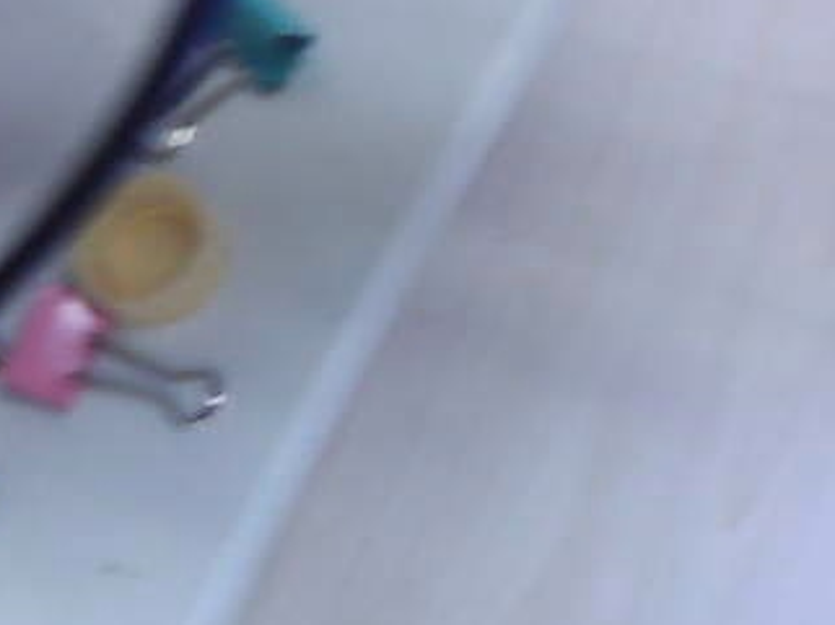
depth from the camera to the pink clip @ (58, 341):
27 cm
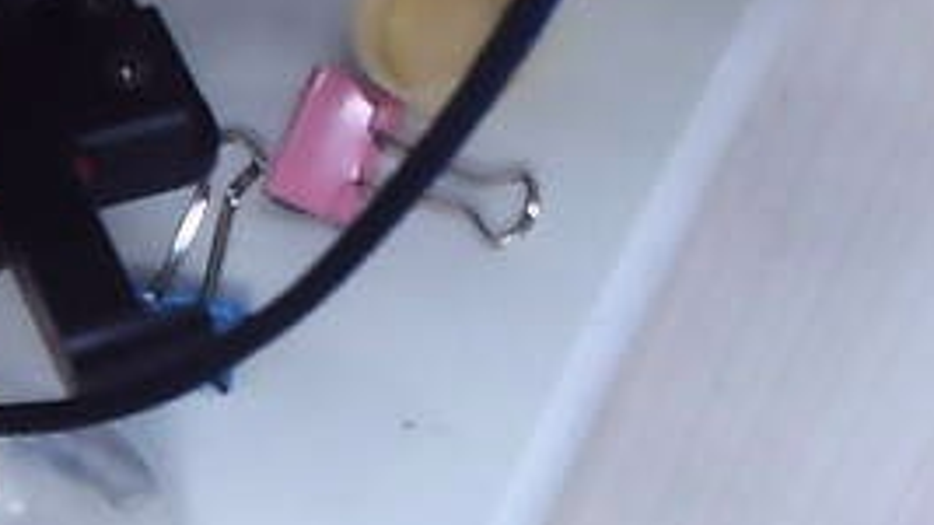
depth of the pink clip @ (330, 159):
29 cm
